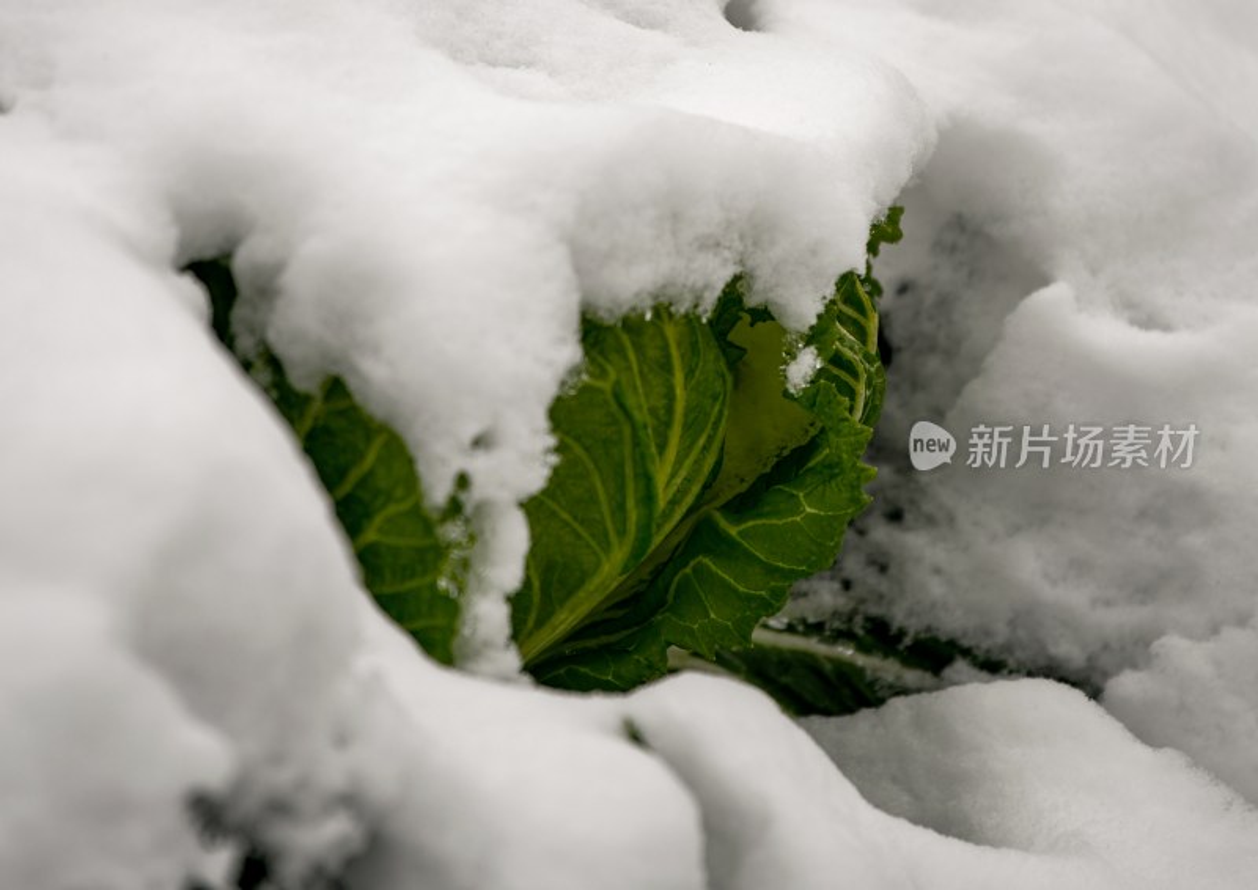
Prompt: Compute the depth of the leafy green vegetable seen at 628,481 in camera coordinates.
Options: 166.8 centimeters | 267.6 centimeters | 64.8 centimeters | 104.0 centimeters
Response: 64.8 centimeters

